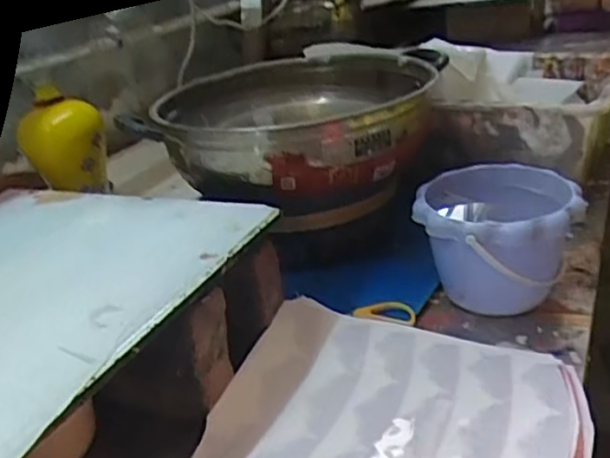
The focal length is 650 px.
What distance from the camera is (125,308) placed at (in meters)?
0.488

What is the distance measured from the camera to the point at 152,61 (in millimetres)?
1259

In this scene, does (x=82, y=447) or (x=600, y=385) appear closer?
(x=82, y=447)

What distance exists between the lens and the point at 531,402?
20.82 inches

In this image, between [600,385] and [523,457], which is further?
[600,385]

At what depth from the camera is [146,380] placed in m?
0.554

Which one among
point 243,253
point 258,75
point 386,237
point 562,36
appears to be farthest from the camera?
point 562,36

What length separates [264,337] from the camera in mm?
601

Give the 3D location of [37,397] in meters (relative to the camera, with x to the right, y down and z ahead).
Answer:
(-0.167, 0.106, 0.408)

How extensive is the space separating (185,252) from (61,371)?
6.26 inches

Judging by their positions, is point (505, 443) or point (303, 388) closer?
point (505, 443)

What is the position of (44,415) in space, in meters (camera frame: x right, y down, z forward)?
(-0.156, 0.112, 0.391)

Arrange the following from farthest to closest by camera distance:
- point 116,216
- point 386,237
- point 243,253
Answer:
point 386,237
point 116,216
point 243,253

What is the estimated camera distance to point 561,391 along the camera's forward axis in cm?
53.9

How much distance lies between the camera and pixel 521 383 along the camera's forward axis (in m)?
0.554

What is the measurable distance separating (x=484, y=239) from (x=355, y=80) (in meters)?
0.397

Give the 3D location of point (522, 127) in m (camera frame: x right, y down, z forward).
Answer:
(0.284, -0.133, 0.847)

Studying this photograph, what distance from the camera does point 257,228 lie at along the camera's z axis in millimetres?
572

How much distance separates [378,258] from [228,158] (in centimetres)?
22.7

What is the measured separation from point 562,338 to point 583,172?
36.0 centimetres

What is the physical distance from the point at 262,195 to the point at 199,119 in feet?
1.079

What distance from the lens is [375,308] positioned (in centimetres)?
65.7

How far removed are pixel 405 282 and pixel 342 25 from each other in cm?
80.5
